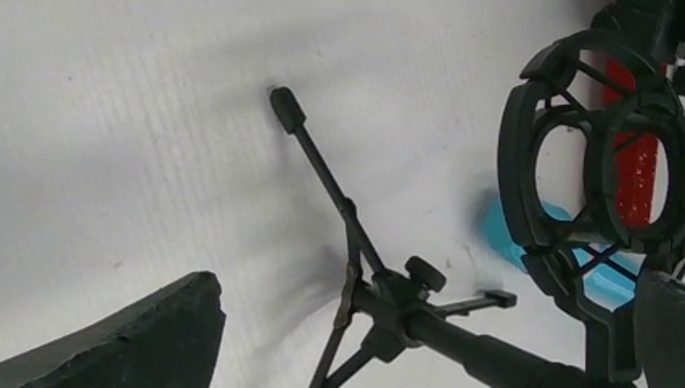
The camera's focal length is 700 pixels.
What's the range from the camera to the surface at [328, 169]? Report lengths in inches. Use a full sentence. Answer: The surface at [328, 169] is at a depth of 14.7 inches.
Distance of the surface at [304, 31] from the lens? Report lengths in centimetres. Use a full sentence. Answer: The surface at [304, 31] lies at roughly 35.7 centimetres from the camera.
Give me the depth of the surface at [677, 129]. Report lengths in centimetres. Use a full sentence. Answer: The estimated depth of the surface at [677, 129] from the camera is 22.1 centimetres.
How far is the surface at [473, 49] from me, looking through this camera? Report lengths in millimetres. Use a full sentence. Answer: The surface at [473, 49] appears at a camera distance of 404 millimetres.
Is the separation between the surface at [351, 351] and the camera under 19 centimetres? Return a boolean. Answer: false
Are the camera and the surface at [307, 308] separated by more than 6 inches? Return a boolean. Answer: true
